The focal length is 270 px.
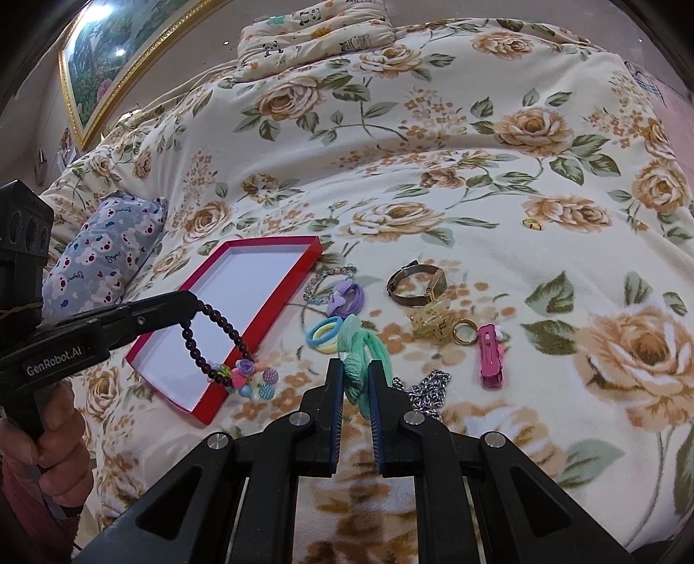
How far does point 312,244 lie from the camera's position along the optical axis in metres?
0.36

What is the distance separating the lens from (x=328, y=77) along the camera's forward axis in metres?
0.47

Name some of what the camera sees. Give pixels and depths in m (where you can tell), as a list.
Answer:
- small pillow (103,255)
- mint green bow hair tie (354,347)
- red-rimmed box (204,413): 0.207 m

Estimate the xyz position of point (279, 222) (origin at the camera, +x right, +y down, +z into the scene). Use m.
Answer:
(-0.148, -0.154, 0.520)

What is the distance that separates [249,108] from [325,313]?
59.7 centimetres

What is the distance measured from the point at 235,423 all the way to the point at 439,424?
7.77 inches

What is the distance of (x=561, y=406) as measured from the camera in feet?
0.43

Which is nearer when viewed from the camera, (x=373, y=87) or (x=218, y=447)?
(x=218, y=447)

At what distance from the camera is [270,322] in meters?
0.29

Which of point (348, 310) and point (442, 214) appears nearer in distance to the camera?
point (348, 310)

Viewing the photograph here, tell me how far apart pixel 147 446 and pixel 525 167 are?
2.397ft

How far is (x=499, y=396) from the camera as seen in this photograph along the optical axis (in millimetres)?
159

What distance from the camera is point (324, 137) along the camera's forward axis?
0.54 metres

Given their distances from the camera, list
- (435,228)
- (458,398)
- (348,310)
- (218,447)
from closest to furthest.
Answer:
1. (218,447)
2. (458,398)
3. (348,310)
4. (435,228)

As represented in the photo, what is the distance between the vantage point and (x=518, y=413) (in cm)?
14.2

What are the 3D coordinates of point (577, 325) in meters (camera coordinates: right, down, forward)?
(0.197, 0.024, 0.171)

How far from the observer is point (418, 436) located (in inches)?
2.80

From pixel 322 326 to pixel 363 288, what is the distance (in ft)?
0.21
